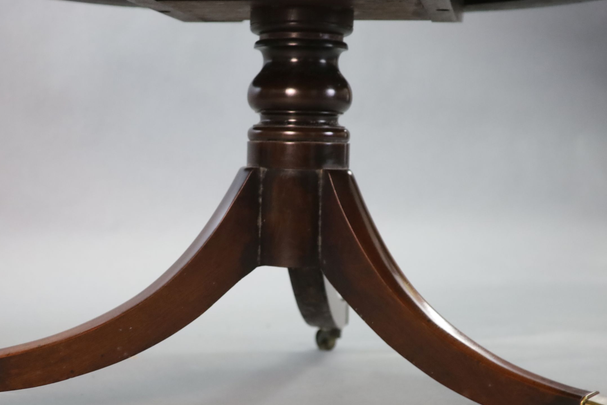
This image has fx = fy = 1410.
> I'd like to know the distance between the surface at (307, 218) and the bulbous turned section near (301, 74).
Roughly 0.23 m.
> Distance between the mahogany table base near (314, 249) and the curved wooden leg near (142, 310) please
Roughly 0.28 m.
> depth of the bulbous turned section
Roughly 2.20 m.
